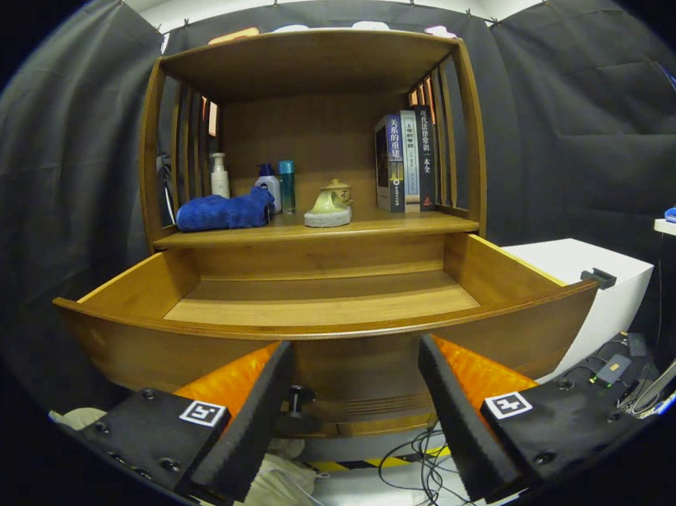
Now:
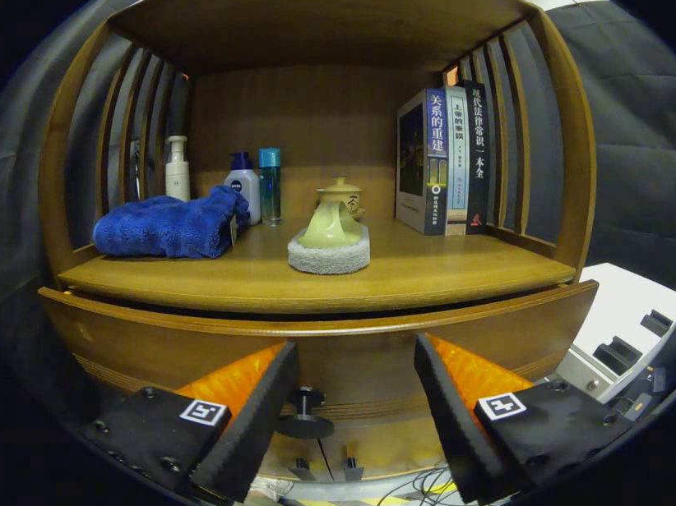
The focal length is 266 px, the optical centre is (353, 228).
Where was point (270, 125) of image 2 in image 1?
[283, 142]
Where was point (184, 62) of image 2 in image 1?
[214, 95]
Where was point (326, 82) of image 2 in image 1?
[322, 109]
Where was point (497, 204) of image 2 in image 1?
[440, 189]
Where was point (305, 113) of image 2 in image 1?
[308, 133]
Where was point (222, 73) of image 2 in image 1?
[242, 102]
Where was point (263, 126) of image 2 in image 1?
[278, 143]
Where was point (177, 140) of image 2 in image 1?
[218, 156]
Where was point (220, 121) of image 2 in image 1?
[246, 140]
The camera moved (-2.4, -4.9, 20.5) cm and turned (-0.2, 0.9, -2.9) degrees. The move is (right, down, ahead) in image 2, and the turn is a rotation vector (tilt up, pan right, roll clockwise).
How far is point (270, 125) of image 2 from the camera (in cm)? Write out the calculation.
Match in image 1: (283, 142)
Lens distortion: too large to triangulate
Depth ~ 46.8 cm
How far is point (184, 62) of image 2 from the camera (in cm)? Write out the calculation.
Match in image 1: (214, 95)
Lens distortion: too large to triangulate
Depth ~ 32.2 cm
